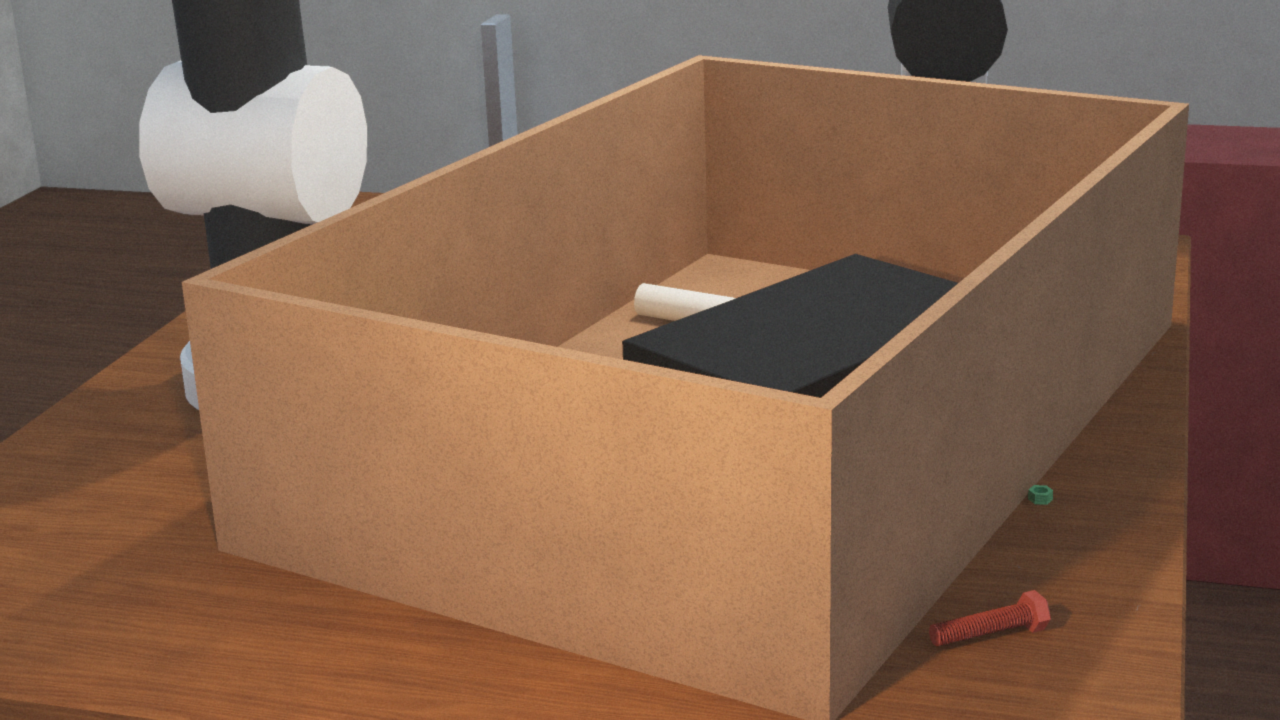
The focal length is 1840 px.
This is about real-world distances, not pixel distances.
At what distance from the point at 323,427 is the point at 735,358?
12.02 inches

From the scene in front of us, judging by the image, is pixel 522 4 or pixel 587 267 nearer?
pixel 587 267

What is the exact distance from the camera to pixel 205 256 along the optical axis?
4.414 m

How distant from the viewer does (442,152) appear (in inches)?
183.18

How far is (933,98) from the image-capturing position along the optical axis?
1.399 meters

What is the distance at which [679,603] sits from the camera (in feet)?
3.028

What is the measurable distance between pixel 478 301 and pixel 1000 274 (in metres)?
0.403

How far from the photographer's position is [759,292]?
4.307 ft

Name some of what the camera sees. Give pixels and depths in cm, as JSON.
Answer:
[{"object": "bolt", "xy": [995, 620], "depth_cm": 96.5}]

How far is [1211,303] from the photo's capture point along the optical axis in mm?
2639

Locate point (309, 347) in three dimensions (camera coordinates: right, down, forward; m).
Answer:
(-0.179, -0.007, 0.995)

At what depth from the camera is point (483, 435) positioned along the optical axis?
0.952 metres

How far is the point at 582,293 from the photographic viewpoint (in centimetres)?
138.7

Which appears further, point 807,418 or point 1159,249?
point 1159,249

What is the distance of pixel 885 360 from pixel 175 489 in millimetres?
510

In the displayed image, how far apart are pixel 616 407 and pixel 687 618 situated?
115mm

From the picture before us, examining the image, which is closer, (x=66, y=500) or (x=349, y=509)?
(x=349, y=509)

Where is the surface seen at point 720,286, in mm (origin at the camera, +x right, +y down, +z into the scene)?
(65, -59, 1478)
